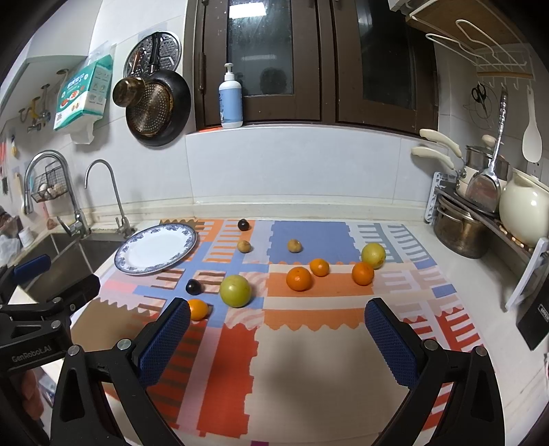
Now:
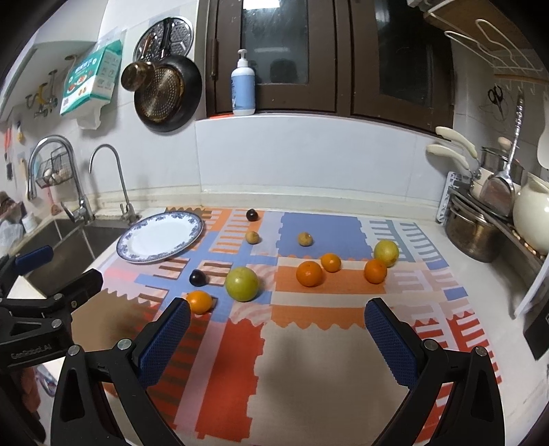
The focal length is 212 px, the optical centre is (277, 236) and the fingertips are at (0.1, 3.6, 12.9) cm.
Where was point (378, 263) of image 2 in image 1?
[365, 265]
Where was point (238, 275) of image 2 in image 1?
[232, 283]
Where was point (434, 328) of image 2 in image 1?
[422, 325]
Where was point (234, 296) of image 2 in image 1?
[228, 303]
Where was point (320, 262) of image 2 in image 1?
[309, 267]
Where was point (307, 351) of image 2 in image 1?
[299, 351]
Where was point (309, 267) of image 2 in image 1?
[298, 272]
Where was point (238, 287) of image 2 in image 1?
[232, 294]
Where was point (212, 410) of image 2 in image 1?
[212, 410]
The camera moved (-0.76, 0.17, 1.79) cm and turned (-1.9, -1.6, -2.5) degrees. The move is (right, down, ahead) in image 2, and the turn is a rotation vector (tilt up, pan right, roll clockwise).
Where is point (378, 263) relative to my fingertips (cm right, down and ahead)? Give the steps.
Same point in image 1: (365, 265)
Lens distortion: small
Without the rotation = (365, 265) rotated by (1.9, 1.6, 2.5) degrees = (370, 262)
Parallax in x = 370 - 378 = -8 px, too small to triangulate
Depth ≈ 31.2 cm
Right of the camera ≈ 16.2 cm
Down from the camera ≈ 4.4 cm
Offset = (right, down, depth) - fingertips = (16.2, 4.4, 31.2) - (0.1, 3.6, 12.9) = (16.1, 0.8, 18.3) cm
Between the fingers? no
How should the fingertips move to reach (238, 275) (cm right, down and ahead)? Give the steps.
Same point in image 1: (232, 283)
Lens distortion: small
Without the rotation = (232, 283) rotated by (1.9, 1.6, 2.5) degrees = (237, 274)
Parallax in x = 237 - 238 = -1 px, too small to triangulate
Depth ≈ 28.1 cm
Right of the camera ≈ -5.3 cm
Down from the camera ≈ 5.4 cm
Offset = (right, down, depth) - fingertips = (-5.3, 5.4, 28.1) - (0.1, 3.6, 12.9) = (-5.4, 1.8, 15.2) cm
Between the fingers? no
